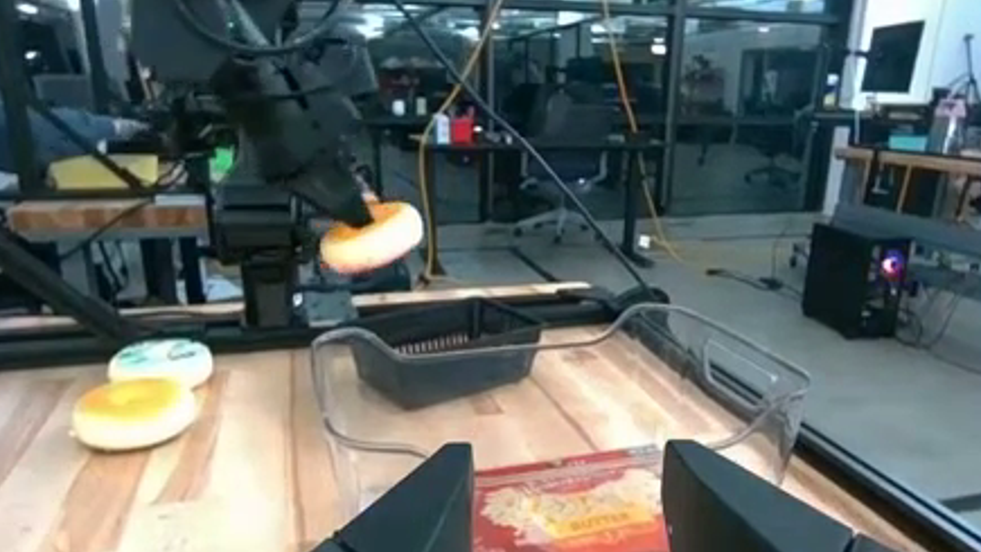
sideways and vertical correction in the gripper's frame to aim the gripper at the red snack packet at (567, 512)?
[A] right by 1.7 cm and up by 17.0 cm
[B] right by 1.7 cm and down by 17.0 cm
B
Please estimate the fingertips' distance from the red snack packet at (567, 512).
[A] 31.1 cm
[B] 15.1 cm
A
